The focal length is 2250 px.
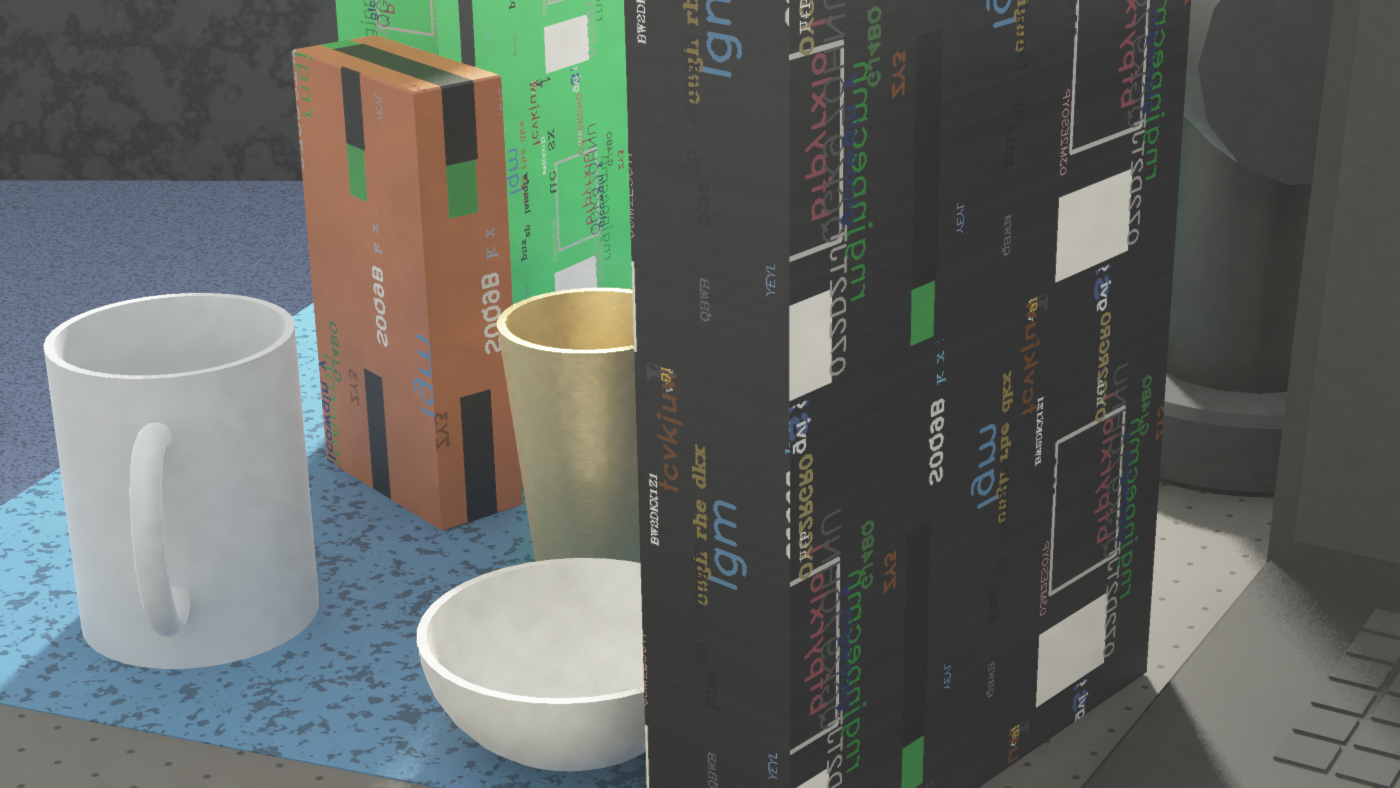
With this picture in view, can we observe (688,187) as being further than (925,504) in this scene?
No

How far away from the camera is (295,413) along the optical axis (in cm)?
77.4

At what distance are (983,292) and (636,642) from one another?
0.635 feet

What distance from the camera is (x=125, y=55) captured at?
378.5cm

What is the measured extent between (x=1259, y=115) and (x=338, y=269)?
0.357 m

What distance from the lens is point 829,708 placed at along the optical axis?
2.032ft

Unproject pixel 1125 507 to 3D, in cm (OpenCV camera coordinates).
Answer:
(13.6, 3.6, 71.7)

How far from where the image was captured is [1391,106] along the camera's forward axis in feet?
2.466

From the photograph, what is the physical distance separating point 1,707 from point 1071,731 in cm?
35.3

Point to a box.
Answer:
(410, 273)

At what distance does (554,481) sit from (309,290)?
2.586 metres

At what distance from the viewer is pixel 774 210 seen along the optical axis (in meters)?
0.556

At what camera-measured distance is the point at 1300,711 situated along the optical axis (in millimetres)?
709

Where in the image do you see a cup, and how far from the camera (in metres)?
[575, 420], 0.778 metres

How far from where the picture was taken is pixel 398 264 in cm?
84.2

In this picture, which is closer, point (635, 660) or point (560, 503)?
point (635, 660)

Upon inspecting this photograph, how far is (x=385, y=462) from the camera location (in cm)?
89.1

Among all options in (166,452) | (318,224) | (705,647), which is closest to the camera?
(705,647)

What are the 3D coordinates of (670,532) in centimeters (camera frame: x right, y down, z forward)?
(-0.8, 3.8, 61.8)
